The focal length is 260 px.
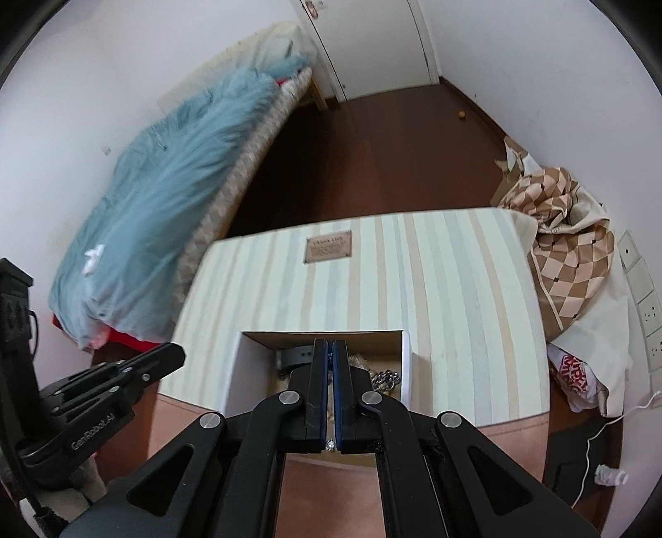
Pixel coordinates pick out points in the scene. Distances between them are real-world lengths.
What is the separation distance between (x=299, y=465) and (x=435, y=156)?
130.6 centimetres

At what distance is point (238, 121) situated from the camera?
0.71 metres

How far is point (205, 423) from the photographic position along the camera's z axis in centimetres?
6.2

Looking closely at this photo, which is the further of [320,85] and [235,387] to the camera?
[320,85]

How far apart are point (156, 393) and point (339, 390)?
127.6 cm

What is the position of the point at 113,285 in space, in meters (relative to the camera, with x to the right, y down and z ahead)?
(-0.433, 0.008, 0.379)

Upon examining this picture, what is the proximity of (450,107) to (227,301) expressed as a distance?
1814 mm

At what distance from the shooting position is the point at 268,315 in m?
0.36

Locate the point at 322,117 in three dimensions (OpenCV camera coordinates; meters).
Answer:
(-0.052, -1.328, 1.772)

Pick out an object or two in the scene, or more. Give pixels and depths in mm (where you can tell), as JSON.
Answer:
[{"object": "checkered cloth", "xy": [571, 257]}, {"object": "silver chain", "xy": [386, 379]}, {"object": "blue quilt", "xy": [166, 199], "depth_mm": 486}, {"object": "dark band", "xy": [295, 357]}, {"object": "white cable", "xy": [595, 436]}, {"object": "open cardboard box", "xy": [257, 344], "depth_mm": 287}]

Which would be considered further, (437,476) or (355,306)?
(355,306)

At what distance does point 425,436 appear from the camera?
6.3cm

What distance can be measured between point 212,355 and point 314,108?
227.4cm

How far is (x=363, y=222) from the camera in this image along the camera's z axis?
38.3 cm

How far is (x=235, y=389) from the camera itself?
0.24 meters

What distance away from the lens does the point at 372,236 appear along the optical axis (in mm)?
362

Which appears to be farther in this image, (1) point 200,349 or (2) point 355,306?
(1) point 200,349

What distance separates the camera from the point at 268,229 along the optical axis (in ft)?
3.95
